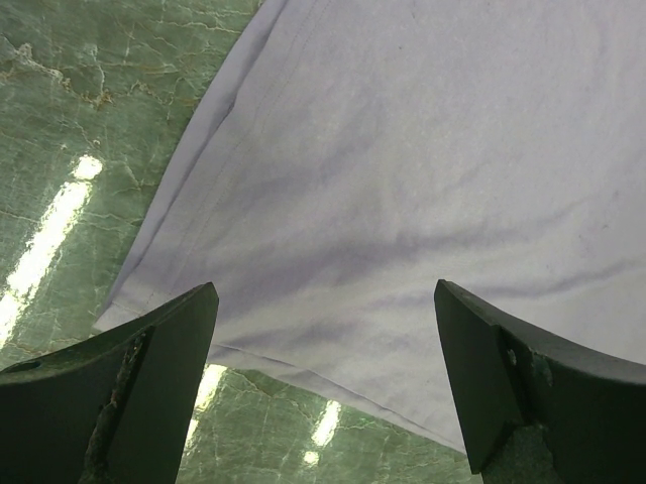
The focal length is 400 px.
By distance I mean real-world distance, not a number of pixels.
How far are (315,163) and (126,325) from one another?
154mm

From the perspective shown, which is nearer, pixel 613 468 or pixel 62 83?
pixel 613 468

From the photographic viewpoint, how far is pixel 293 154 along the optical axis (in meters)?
0.227

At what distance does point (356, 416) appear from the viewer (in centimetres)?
27.0

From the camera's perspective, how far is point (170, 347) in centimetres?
10.6

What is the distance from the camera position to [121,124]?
0.189m

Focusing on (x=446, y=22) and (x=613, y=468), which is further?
(x=446, y=22)

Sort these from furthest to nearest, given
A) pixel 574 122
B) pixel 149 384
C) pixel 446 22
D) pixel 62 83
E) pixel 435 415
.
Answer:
1. pixel 574 122
2. pixel 435 415
3. pixel 446 22
4. pixel 62 83
5. pixel 149 384

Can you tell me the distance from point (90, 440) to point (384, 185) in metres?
0.212

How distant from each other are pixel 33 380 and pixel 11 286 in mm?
154

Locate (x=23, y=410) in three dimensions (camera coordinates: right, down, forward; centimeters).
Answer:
(-4.4, 2.4, 5.6)

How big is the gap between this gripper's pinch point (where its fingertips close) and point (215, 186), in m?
0.098

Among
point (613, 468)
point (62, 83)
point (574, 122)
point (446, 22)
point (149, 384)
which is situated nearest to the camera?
point (613, 468)

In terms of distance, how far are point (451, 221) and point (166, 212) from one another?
18.7 cm

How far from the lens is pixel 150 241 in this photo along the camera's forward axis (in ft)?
0.659

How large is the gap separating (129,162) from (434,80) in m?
0.193

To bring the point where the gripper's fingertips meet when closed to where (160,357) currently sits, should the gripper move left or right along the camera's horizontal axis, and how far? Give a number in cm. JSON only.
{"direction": "left", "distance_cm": 4.1}

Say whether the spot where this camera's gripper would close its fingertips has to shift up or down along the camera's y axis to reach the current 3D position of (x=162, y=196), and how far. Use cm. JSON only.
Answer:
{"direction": "up", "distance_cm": 4.3}

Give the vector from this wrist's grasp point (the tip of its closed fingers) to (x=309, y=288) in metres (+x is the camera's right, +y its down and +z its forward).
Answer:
(-0.010, 0.009, 0.090)

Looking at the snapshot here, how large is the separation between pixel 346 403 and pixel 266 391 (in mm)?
58

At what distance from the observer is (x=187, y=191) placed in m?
0.205

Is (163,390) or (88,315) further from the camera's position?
(88,315)

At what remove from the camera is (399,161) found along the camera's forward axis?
0.842 ft

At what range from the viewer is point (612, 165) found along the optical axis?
0.351 meters

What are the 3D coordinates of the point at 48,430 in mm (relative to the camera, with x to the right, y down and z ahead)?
(-44, 29, 61)

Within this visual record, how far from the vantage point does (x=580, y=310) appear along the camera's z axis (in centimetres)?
35.8

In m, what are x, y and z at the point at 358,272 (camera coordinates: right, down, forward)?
(0.019, 0.019, 0.253)
